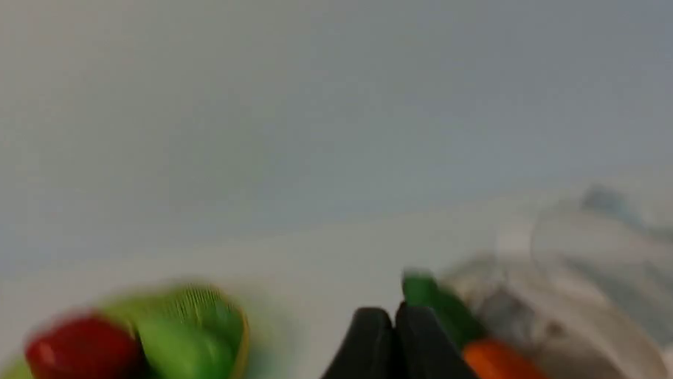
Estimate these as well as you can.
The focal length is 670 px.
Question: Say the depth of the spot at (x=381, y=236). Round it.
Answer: 25 inches

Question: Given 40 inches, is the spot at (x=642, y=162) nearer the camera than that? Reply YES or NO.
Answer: YES

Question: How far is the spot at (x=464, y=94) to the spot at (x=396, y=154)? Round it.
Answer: 3 inches

